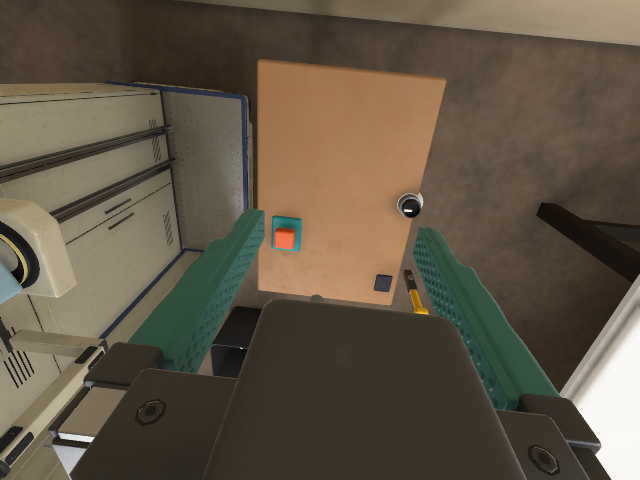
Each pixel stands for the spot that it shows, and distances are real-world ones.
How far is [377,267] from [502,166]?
1018mm

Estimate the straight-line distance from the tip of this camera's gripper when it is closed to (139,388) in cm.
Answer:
12.3

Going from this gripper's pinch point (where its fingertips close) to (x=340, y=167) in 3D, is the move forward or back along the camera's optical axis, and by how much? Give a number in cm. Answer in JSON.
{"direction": "forward", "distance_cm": 57.5}

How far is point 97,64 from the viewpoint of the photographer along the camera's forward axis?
1.392 m

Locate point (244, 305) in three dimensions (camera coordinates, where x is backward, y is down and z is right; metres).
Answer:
(-1.960, 0.411, -0.473)

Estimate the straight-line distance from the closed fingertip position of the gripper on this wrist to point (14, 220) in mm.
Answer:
600

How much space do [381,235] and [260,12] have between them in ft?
3.568

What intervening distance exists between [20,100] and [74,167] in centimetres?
19.8

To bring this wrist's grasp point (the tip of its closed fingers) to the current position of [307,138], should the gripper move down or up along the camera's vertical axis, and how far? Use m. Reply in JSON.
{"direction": "up", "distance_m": 0.229}

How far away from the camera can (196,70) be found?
1375mm

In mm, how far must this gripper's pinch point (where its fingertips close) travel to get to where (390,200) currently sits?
632

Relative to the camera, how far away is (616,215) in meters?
1.537

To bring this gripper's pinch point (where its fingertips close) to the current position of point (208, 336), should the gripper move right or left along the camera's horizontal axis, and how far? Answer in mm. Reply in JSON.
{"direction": "left", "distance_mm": 46}

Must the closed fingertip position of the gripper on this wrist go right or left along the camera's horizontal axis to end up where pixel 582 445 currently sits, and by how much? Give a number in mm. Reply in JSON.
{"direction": "right", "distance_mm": 45}

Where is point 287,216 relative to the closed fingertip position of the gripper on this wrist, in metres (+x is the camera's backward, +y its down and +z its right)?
(-0.642, -0.057, -0.095)

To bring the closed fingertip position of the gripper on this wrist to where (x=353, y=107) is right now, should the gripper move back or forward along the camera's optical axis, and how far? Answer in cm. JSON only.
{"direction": "forward", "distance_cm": 51.3}

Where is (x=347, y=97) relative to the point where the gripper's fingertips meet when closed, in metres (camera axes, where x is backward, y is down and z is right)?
(-0.505, -0.303, 0.049)

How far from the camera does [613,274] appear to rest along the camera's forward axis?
5.524 ft

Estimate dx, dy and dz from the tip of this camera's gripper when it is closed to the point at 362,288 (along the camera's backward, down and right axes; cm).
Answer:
(-72.8, 14.3, 11.1)

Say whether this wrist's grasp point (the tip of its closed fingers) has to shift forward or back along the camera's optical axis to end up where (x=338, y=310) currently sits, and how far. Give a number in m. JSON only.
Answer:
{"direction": "back", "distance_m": 0.120}
